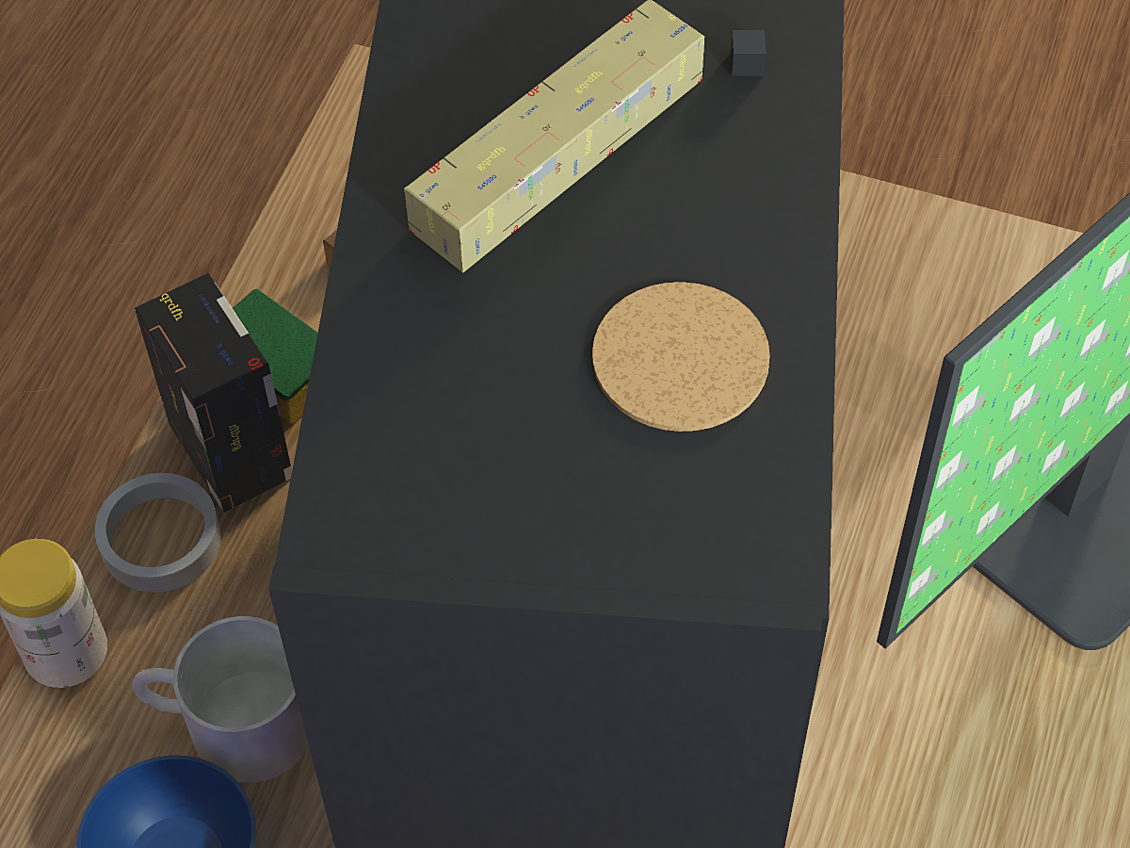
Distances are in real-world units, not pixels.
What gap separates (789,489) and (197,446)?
68.4cm

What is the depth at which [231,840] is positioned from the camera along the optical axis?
1.531m

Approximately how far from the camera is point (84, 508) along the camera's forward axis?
8.873 ft

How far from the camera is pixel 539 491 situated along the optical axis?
3.586 feet

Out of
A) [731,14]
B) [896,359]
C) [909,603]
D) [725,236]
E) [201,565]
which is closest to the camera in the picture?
[725,236]

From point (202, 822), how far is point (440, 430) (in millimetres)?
551

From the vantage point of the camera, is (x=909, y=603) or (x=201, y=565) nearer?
(x=909, y=603)

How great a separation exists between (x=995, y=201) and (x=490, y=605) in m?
2.041

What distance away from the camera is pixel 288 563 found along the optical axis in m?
1.071

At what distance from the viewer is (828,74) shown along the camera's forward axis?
124.5 centimetres

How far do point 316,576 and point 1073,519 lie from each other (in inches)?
31.25

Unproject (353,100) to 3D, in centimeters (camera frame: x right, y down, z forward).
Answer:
(-18.9, -28.9, 192.7)

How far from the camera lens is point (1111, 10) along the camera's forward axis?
3.151 m

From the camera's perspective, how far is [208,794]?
1.542 m

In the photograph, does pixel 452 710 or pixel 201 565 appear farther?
pixel 201 565

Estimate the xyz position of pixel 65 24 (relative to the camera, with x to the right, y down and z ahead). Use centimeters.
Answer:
(-73.0, -58.3, 315.7)

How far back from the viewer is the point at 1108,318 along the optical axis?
4.455ft
